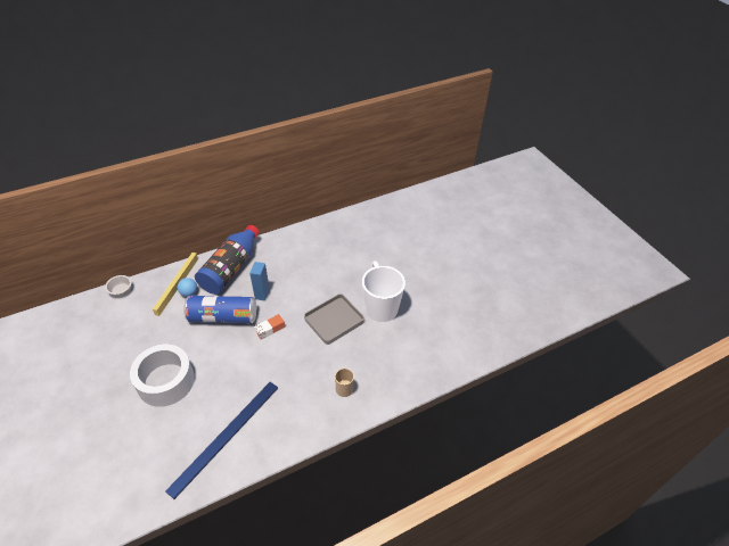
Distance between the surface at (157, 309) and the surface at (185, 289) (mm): 66
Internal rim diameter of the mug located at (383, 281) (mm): 77
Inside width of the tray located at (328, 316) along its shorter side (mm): 81
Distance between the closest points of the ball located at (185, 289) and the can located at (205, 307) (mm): 20
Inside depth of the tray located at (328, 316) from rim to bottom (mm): 11
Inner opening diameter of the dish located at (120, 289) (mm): 45
